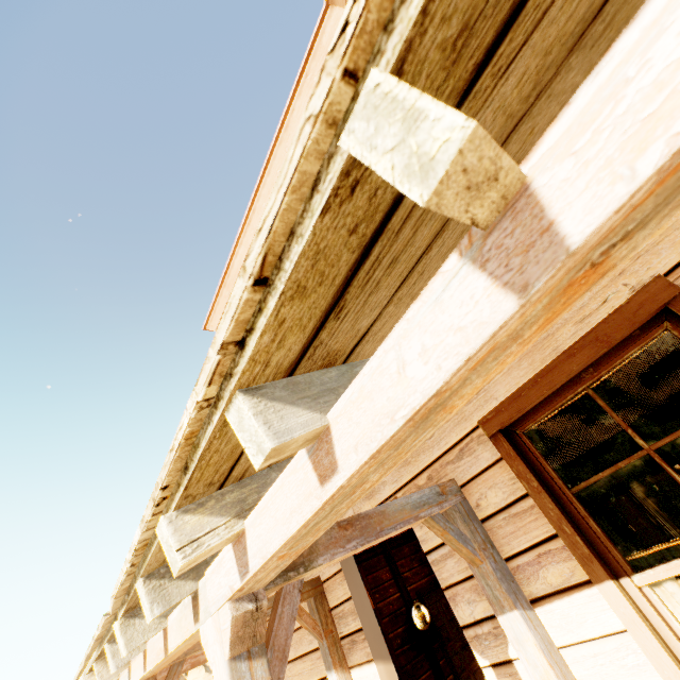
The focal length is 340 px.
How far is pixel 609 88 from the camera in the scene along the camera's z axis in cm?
48

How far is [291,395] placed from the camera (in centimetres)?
93

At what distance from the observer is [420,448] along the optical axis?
3.09 metres

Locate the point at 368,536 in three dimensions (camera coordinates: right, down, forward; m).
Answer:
(0.17, 1.18, 2.04)

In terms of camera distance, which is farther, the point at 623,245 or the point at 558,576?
the point at 558,576

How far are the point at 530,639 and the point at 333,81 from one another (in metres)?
3.00

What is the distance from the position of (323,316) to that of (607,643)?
2.64m

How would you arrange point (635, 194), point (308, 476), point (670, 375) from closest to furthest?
point (635, 194), point (308, 476), point (670, 375)

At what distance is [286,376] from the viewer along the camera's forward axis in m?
0.97

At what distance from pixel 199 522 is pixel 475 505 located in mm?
2191

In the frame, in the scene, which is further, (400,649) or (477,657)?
(400,649)

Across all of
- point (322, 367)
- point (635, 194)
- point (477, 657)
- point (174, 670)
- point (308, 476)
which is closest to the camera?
point (635, 194)

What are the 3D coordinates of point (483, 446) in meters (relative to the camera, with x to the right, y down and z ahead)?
(1.11, 0.82, 2.62)

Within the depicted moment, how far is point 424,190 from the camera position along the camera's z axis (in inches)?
16.7

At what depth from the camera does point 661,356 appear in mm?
2047

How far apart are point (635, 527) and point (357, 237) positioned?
17.9 ft

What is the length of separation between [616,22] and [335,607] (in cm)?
486

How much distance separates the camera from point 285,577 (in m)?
1.67

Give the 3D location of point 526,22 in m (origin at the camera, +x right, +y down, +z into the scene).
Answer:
(0.30, -0.51, 0.55)

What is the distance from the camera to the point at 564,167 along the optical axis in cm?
52

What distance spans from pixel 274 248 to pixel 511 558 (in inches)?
110

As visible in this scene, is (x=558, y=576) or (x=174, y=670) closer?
(x=558, y=576)

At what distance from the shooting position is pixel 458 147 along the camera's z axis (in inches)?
15.4
